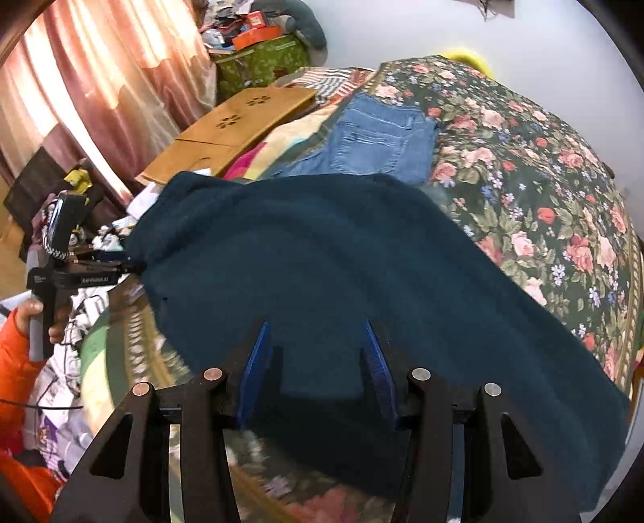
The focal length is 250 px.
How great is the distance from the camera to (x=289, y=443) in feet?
0.397

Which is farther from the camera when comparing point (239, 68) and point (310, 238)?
point (239, 68)

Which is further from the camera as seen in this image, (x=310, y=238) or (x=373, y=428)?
(x=310, y=238)

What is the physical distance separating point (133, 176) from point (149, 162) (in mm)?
129

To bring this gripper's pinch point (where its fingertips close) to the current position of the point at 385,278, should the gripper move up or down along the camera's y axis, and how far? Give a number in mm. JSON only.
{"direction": "up", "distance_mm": 28}

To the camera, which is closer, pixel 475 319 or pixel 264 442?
pixel 264 442

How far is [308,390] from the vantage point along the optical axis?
0.470 feet

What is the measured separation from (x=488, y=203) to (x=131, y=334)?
43.2 cm

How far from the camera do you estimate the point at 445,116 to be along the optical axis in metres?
0.416

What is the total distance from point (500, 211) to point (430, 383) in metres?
0.276

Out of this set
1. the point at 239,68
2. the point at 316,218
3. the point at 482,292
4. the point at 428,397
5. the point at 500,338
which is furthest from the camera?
the point at 239,68

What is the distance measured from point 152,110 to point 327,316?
63.78 inches

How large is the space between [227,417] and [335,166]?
377 millimetres

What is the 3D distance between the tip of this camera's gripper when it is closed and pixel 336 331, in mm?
42

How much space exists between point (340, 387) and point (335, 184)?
7.72 inches

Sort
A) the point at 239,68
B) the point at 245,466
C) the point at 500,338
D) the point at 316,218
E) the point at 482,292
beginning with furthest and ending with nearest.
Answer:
the point at 239,68
the point at 316,218
the point at 482,292
the point at 500,338
the point at 245,466

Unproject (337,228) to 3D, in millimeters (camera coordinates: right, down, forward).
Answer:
(19, -34, 218)

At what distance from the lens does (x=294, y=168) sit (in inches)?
14.88

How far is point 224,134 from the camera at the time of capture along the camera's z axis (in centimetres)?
56.3

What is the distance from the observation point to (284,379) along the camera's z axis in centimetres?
14.9

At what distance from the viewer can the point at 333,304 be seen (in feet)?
0.590

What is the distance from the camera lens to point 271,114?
57.5cm

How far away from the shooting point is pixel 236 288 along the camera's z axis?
0.200m

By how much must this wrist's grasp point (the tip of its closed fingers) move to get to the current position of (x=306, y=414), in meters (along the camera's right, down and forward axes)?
(-0.007, 0.053, 0.003)

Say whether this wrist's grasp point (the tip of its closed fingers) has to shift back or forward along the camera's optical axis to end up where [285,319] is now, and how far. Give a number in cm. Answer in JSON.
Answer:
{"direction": "forward", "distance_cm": 4.8}

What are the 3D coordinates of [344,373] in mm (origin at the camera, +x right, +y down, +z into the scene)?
(19, 68, 149)

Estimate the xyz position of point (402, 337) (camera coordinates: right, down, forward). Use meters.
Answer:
(0.060, 0.048, 0.161)
